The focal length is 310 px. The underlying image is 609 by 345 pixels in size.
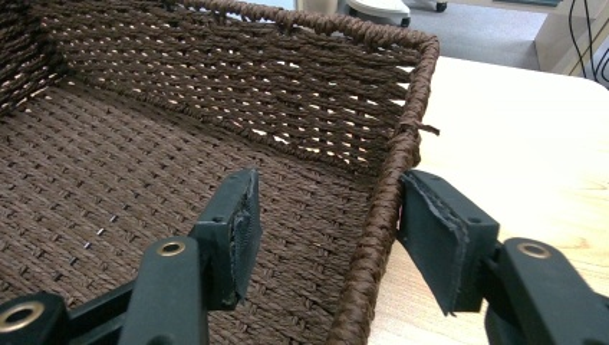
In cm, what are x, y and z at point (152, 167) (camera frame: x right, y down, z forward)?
(-12.3, -0.4, 25.3)

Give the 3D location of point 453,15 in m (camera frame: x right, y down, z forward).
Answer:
(0.889, -0.936, 1.847)

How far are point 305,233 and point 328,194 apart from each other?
1.45 inches

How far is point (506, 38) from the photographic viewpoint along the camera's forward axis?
5.414 feet

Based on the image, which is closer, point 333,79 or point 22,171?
point 333,79

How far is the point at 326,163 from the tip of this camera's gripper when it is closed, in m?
0.143

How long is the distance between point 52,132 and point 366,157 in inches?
11.02

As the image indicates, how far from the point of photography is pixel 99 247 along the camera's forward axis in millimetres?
209

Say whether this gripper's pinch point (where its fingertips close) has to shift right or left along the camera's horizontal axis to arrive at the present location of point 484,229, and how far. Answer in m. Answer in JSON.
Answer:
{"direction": "right", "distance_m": 0.032}

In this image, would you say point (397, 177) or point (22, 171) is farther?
point (22, 171)

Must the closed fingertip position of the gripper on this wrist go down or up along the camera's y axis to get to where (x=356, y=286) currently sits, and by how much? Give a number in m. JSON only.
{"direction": "down", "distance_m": 0.022}

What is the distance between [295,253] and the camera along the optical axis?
206mm

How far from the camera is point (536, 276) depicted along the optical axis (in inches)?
2.30

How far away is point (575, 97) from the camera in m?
0.331

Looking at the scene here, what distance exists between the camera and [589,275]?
20.2 centimetres

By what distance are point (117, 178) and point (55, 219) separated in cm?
4.8

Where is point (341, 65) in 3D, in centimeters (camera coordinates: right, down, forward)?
(2.4, -6.9, 20.0)

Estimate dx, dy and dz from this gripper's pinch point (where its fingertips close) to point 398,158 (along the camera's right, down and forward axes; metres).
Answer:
(0.026, -0.011, 0.002)

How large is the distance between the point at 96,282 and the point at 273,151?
0.494ft

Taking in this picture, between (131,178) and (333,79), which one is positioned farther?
(131,178)

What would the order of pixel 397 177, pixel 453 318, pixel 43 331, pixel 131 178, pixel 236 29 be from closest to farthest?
pixel 43 331 < pixel 397 177 < pixel 453 318 < pixel 236 29 < pixel 131 178

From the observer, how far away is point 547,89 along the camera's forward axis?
1.120 feet

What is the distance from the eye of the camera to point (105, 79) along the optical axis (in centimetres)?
30.9

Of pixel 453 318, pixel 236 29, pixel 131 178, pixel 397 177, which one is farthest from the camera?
pixel 131 178

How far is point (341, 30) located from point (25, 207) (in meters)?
0.259

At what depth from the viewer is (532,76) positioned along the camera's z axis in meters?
0.357

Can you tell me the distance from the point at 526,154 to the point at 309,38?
0.221m
